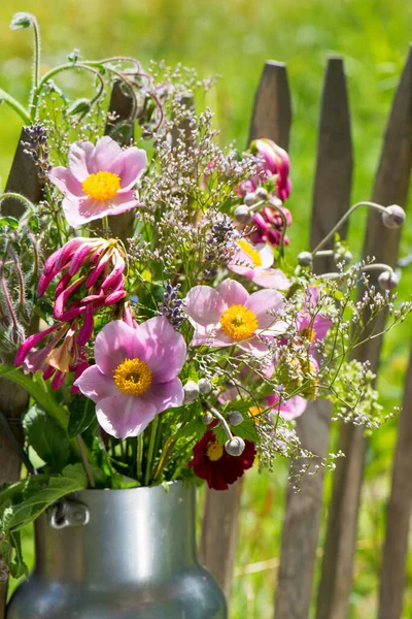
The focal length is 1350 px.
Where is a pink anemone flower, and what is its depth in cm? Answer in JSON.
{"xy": [134, 375], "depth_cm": 71.6}
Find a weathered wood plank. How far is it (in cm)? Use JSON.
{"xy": [230, 502], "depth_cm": 107.1}
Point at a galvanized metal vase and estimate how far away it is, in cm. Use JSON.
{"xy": [118, 560], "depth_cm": 78.6}
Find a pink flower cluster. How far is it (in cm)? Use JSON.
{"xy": [74, 305], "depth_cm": 70.1}
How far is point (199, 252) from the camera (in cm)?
73.1
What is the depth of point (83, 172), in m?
0.754
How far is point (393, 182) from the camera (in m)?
1.036
